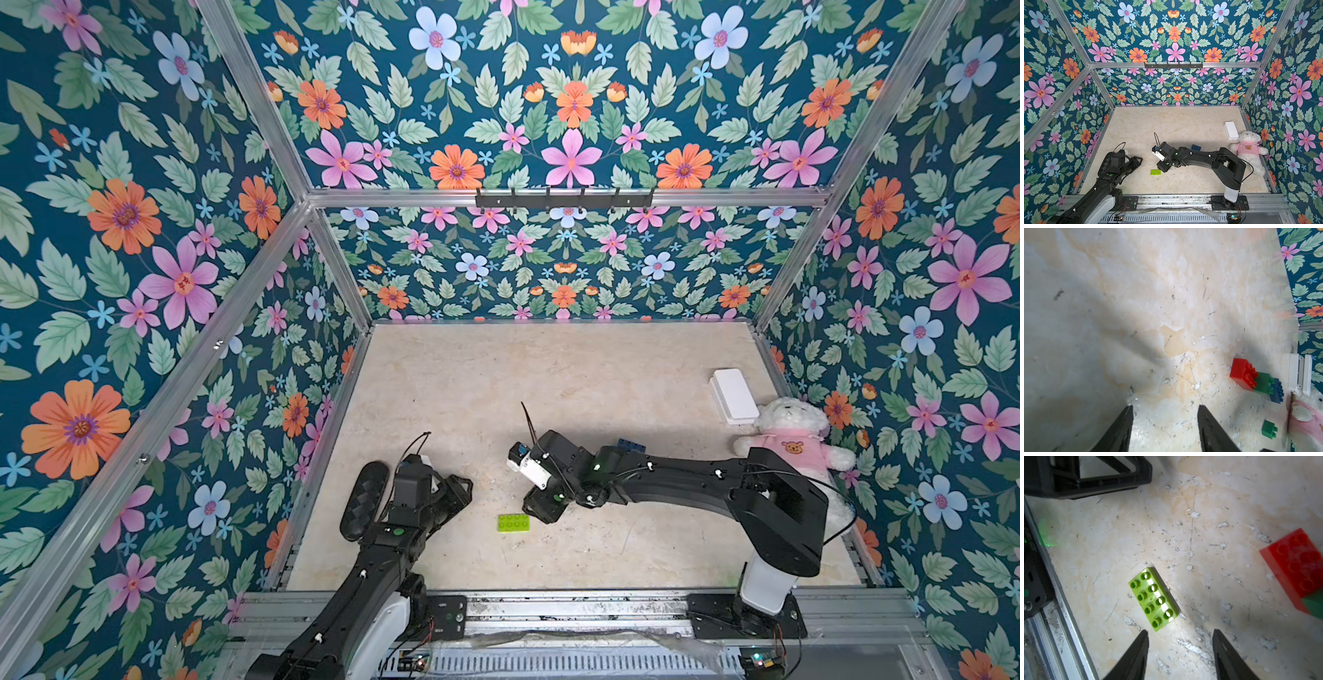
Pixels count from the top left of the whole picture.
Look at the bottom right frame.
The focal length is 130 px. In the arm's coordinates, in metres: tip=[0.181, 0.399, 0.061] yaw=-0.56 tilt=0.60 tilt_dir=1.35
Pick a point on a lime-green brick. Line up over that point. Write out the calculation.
Lime-green brick: at (1154, 600)
Going straight down, the gripper lands at: (1186, 617)
Gap right in the picture ≈ -0.035 m
Gap up in the picture ≈ 0.018 m
Picture right, in the arm's axes = (cos(yaw), sin(yaw)) = (cos(-0.56), sin(-0.56)) = (0.847, -0.531)
Picture up, in the arm's axes = (-sin(yaw), cos(yaw)) = (0.531, 0.847)
Move = gap right × picture right + gap up × picture up = -0.035 × (0.847, -0.531) + 0.018 × (0.531, 0.847) = (-0.020, 0.034) m
Target = tip + move = (0.181, 0.399) + (-0.020, 0.034) = (0.161, 0.433) m
Length of the move = √((-0.020)² + 0.034²) = 0.039 m
Lined up before the move (within 0.02 m)? 0.039 ≥ 0.02, so no
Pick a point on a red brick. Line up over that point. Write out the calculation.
Red brick: at (1300, 568)
Going straight down, the gripper lands at: (1186, 617)
Gap right in the picture ≈ 0.098 m
Gap up in the picture ≈ 0.049 m
Picture right, in the arm's axes = (cos(yaw), sin(yaw)) = (cos(-0.56), sin(-0.56)) = (0.847, -0.531)
Picture up, in the arm's axes = (-sin(yaw), cos(yaw)) = (0.531, 0.847)
Move = gap right × picture right + gap up × picture up = 0.098 × (0.847, -0.531) + 0.049 × (0.531, 0.847) = (0.109, -0.011) m
Target = tip + move = (0.181, 0.399) + (0.109, -0.011) = (0.290, 0.388) m
Length of the move = √(0.109² + (-0.011)²) = 0.110 m
Lined up before the move (within 0.02 m)? 0.110 ≥ 0.02, so no
